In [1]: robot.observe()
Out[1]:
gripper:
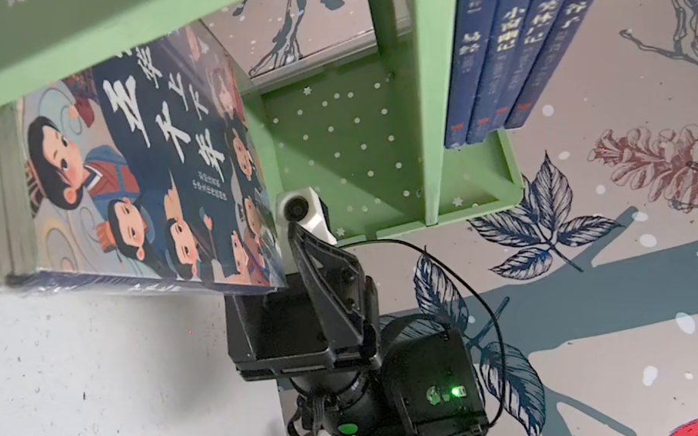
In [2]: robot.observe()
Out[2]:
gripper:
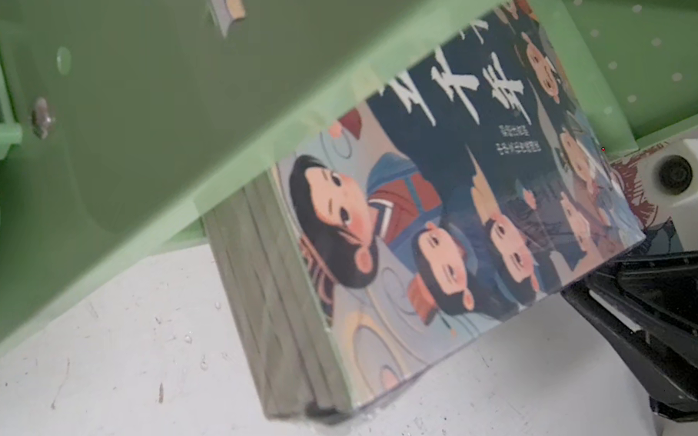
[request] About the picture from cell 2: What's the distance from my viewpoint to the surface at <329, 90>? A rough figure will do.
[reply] 6 centimetres
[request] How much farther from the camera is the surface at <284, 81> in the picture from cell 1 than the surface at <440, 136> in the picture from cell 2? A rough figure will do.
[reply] 46 centimetres
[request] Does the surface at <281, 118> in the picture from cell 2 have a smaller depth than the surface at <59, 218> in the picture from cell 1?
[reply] yes
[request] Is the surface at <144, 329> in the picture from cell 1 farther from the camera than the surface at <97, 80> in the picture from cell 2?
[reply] yes
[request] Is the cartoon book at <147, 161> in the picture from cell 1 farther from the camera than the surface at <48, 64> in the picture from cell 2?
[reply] yes
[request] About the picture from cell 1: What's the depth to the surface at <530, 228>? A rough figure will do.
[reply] 87 centimetres
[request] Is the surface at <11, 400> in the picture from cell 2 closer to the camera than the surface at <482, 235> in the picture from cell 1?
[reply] yes
